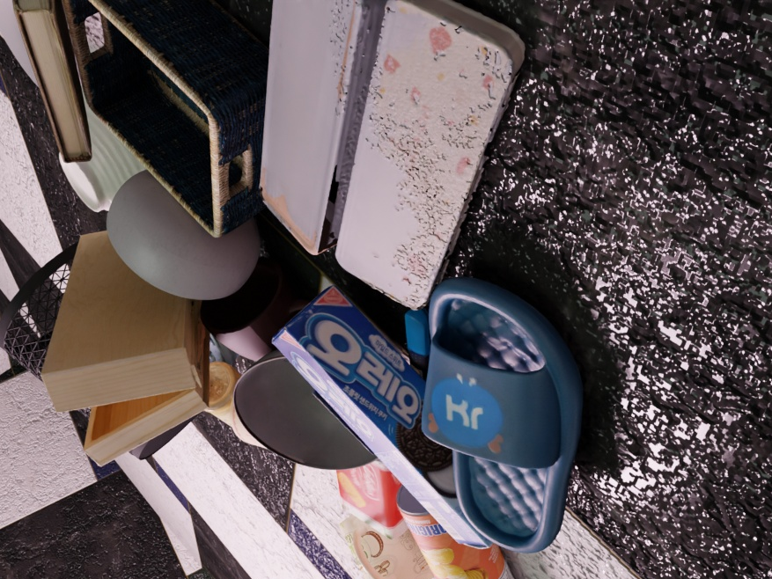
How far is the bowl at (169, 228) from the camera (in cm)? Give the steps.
Opposite edges: (109, 208), (251, 274)
Real size ≈ 13.5 cm
Apparent size = √((251 − 109)² + (274 − 208)²) = 157 px
Focal length ≈ 810 px
Depth = focal length × real size / apparent size = 810 × 13.5 / 157 = 69.6 cm
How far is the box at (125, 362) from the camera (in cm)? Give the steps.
Opposite edges: (104, 231), (104, 464)
Real size ≈ 22.7 cm
Apparent size = 464 − 231 = 233 px
Depth = focal length × real size / apparent size = 810 × 22.7 / 233 = 78.9 cm
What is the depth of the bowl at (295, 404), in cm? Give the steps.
Opposite edges: (255, 362), (352, 468)
Real size ≈ 13.0 cm
Apparent size = √((352 − 255)² + (468 − 362)²) = 144 px
Depth = focal length × real size / apparent size = 810 × 13.0 / 144 = 73.1 cm
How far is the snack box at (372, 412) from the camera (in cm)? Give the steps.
Opposite edges: (285, 325), (490, 543)
Real size ≈ 23.2 cm
Apparent size = √((490 − 285)² + (543 − 325)²) = 299 px
Depth = focal length × real size / apparent size = 810 × 23.2 / 299 = 62.8 cm
